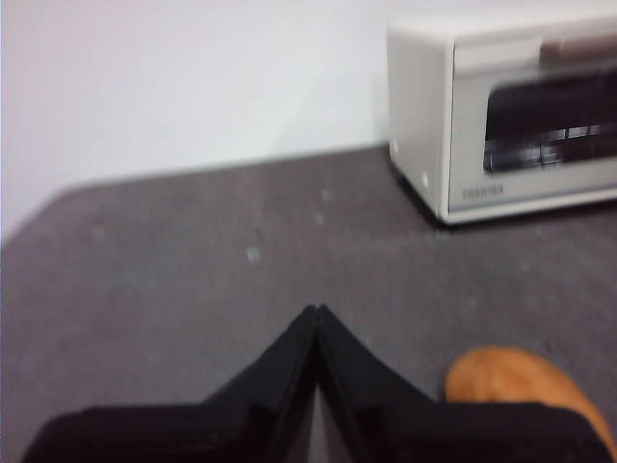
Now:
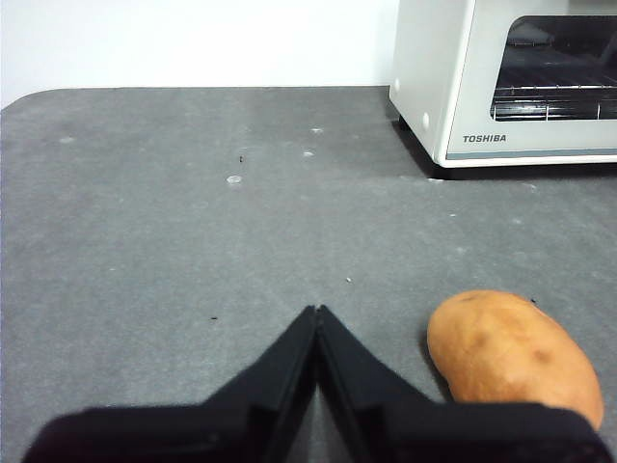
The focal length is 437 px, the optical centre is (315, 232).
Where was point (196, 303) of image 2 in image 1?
hidden
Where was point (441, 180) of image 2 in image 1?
[447, 234]
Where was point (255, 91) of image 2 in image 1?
[266, 163]
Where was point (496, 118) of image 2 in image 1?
[491, 169]
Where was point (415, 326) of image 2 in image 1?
[436, 384]
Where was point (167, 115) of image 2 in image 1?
[187, 196]
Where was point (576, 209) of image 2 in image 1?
[583, 249]
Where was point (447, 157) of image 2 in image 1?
[450, 211]
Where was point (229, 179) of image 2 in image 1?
[248, 253]
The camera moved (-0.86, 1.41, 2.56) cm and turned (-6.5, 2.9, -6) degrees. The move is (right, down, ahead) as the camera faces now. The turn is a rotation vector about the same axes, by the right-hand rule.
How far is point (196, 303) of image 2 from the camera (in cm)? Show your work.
In image 1: hidden, so can't triangulate
Depth by eye ≈ 30.2 cm
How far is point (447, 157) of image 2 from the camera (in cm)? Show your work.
In image 1: (450, 211)
Lens distortion: small
With the camera's turn undone = (450, 211) rotated by (6.5, -2.9, 6) degrees = (431, 175)
Shift in y = 175 − 157 = 18 px
Pixels from centre = 175 − 232 = -57 px
Depth = (focal length × move down − pixels from centre × move ahead) ÷ shift = (437 × 1.41 − (-57) × 2.56) ÷ 18 = (616.17 − (-145.92)) ÷ 18 = 762.09 ÷ 18 = 42.3 cm
